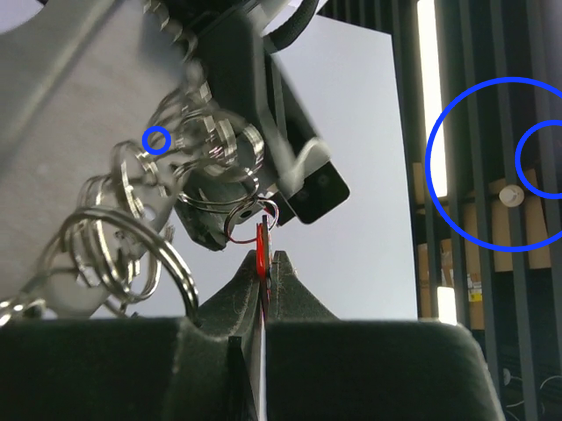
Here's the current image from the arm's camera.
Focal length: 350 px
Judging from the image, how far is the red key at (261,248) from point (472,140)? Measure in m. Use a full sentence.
distance from the red key at (261,248) to point (472,140) is roughly 1.98 meters

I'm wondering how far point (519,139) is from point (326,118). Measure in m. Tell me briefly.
Point (326,118) and point (519,139) are 1.29 meters apart.

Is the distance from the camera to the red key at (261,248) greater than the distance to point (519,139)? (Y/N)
N.

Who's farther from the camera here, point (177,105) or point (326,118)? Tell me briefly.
For point (177,105) versus point (326,118), the deeper object is point (326,118).

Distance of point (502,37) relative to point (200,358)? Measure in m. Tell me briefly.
The 3D distance between point (200,358) and point (502,37) comes to 2.20 meters.

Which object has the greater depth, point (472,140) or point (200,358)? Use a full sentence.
When point (472,140) and point (200,358) are compared by camera distance, the farther is point (472,140).

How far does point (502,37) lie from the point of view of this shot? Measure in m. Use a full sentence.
Relative to the camera, point (502,37) sits at a depth of 1.72 meters.

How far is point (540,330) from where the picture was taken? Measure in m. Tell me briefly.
The picture puts point (540,330) at a depth of 1.57 meters.

